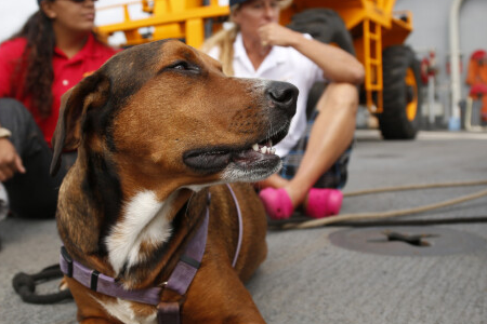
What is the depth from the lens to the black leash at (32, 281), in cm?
208.1
